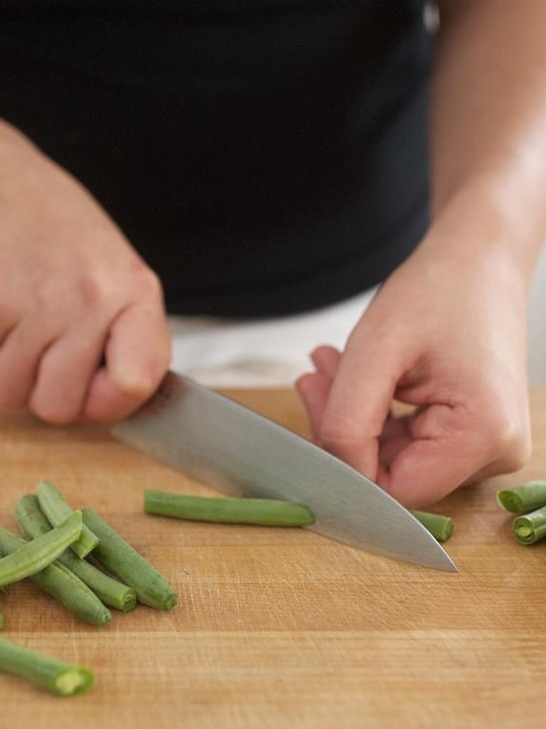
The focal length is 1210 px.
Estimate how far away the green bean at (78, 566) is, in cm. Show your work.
Edges: (17, 502), (129, 611)
Real size ≈ 6.0 cm
Size in the image = √((129 - 17)² + (611 - 502)²) = 156 px
Depth = focal length · real size / size in the image = 1210 · 6.0 / 156 = 46.5 cm
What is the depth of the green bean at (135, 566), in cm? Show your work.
Edges: (82, 512), (177, 602)
Real size ≈ 5.1 cm
Size in the image = √((177 - 82)² + (602 - 512)²) = 131 px
Depth = focal length · real size / size in the image = 1210 · 5.1 / 131 = 47.1 cm
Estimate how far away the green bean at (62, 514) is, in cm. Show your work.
Edges: (37, 486), (91, 552)
Real size ≈ 3.6 cm
Size in the image = √((91 - 37)² + (552 - 486)²) = 85 px
Depth = focal length · real size / size in the image = 1210 · 3.6 / 85 = 51.2 cm
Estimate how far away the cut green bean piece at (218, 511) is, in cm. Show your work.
Edges: (143, 503), (313, 518)
Real size ≈ 7.3 cm
Size in the image = √((313 - 143)² + (518 - 503)²) = 171 px
Depth = focal length · real size / size in the image = 1210 · 7.3 / 171 = 51.7 cm
